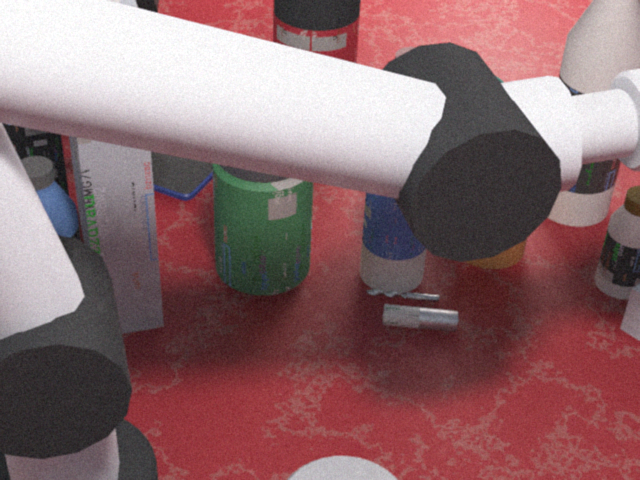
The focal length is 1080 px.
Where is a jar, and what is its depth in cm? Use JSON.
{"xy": [261, 230], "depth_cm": 92.9}
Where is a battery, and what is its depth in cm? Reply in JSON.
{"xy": [420, 318], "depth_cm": 94.6}
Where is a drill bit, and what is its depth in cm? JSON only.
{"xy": [405, 295], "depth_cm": 98.5}
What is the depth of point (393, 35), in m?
1.380
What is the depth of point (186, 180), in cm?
110.5
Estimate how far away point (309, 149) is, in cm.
61.4
